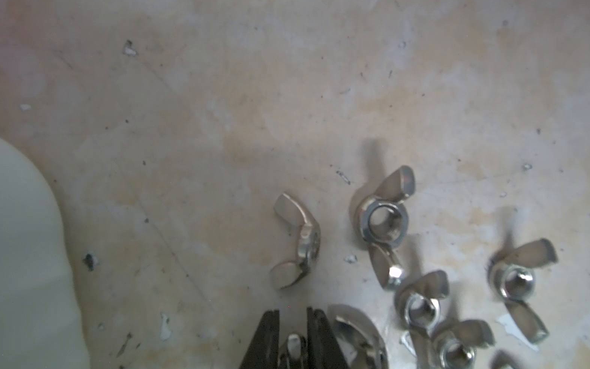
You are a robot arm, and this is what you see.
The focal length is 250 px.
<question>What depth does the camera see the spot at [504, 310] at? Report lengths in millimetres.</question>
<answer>around 103 mm</answer>
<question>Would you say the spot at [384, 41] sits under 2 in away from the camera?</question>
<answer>no</answer>
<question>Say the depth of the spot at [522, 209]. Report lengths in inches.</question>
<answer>around 4.0 in</answer>
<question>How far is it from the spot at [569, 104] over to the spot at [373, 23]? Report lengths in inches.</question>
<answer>around 3.5 in</answer>
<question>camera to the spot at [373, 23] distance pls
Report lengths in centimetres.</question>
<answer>around 10.1 cm</answer>
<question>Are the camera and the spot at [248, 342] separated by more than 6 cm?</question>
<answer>yes</answer>
